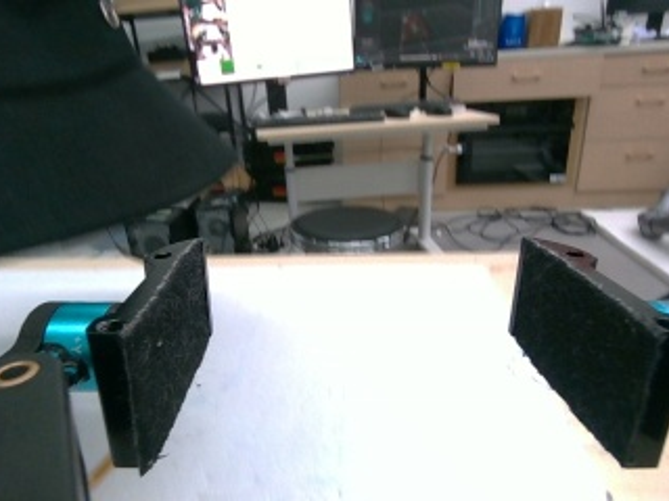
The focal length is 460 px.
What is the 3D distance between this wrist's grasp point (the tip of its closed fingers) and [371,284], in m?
0.330

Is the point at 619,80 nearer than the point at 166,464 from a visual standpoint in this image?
No

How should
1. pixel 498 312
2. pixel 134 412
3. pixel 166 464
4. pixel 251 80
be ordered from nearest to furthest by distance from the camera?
pixel 134 412
pixel 166 464
pixel 498 312
pixel 251 80

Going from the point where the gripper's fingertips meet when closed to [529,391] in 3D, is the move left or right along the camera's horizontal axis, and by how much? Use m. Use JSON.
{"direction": "right", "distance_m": 0.118}

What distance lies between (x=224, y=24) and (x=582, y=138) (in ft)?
6.583

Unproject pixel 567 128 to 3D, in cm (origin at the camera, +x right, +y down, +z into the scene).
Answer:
(130.5, -68.7, 260.2)

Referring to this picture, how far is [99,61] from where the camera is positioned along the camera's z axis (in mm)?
187

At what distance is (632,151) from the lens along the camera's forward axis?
8.405 feet

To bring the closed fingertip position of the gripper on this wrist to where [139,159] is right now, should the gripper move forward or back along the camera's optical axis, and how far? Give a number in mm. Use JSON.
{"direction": "forward", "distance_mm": 62}

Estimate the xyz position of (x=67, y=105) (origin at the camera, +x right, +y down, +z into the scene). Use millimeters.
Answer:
(-102, -55, 167)

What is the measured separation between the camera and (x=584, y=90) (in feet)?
8.049

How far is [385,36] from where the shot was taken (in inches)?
71.16

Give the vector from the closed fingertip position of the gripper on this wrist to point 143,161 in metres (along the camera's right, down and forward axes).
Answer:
(-0.079, -0.042, 0.063)

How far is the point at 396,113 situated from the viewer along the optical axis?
164.8 cm

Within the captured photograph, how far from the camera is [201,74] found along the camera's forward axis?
171.5cm

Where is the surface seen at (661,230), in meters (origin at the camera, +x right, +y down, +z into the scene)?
(1.451, -0.088, 2.076)

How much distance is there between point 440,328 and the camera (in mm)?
360

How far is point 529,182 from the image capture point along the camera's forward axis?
8.933ft

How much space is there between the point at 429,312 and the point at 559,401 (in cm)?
12.6

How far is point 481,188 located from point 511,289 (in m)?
2.431

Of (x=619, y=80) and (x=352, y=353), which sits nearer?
(x=352, y=353)

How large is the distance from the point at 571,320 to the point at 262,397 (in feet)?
0.773

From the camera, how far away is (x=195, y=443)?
255 mm

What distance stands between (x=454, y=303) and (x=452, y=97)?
7.556ft

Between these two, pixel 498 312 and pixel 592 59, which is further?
pixel 592 59

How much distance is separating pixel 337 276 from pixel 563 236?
7.310ft

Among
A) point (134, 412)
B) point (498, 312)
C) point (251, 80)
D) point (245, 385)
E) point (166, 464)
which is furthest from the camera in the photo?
point (251, 80)
